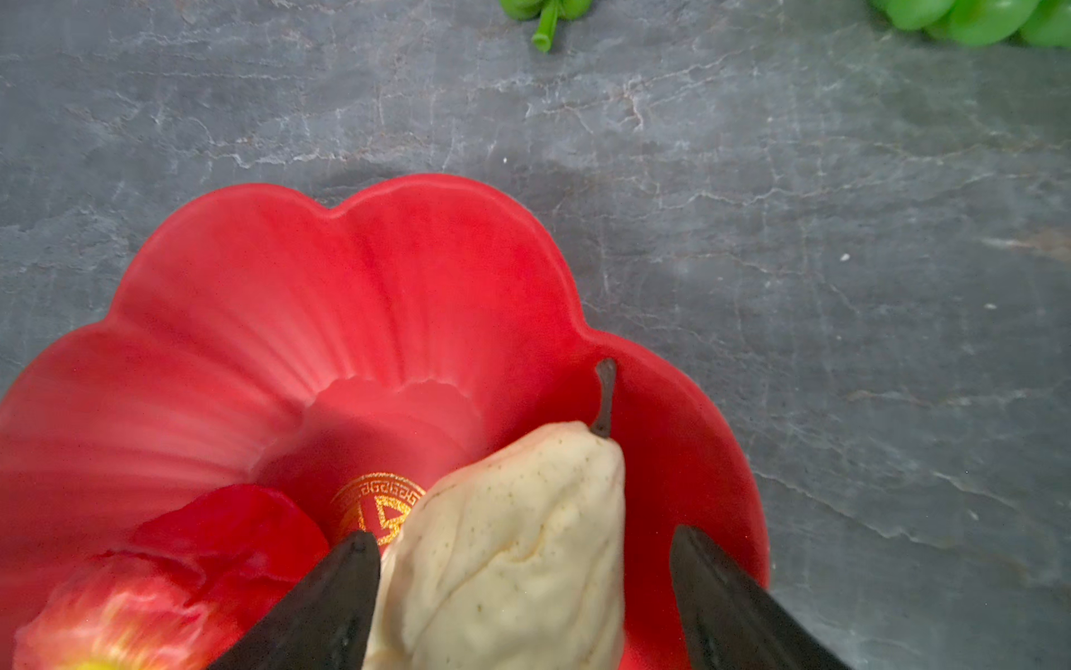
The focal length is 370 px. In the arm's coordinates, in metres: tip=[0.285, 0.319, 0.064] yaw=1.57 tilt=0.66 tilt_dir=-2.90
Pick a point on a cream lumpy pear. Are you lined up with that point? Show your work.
Cream lumpy pear: at (509, 551)
Spot straight below the gripper: (519, 546)
Gap right in the picture ~ -0.001 m
Gap up in the picture ~ 0.001 m
Picture right, in the arm's axes = (cos(yaw), sin(yaw)) = (cos(1.57), sin(1.57)) = (0.001, 1.000)
Picture up, in the arm's axes = (-sin(yaw), cos(yaw)) = (-1.000, 0.001)
Move = gap right * picture right + gap up * picture up = -0.001 * (0.001, 1.000) + 0.001 * (-1.000, 0.001) = (-0.001, -0.001) m
Goal = tip + move = (0.285, 0.319) + (-0.001, -0.001) = (0.284, 0.318) m
Length of the move = sqrt((-0.001)**2 + (-0.001)**2) = 0.001 m
Lined up (within 0.02 m)? 0.001 < 0.02, so yes
